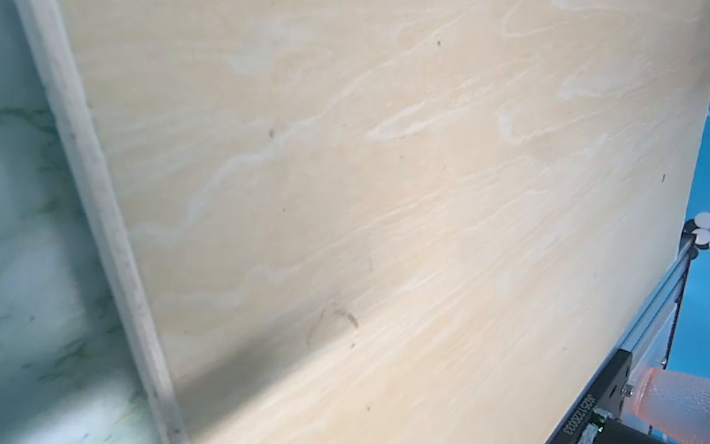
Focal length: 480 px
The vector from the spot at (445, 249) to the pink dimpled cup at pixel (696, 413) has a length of 488 millimetres.
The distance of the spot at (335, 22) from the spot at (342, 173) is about 32 millimetres.
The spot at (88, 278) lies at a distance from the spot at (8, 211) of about 18 millimetres.
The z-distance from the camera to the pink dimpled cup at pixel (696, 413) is 515 millimetres.
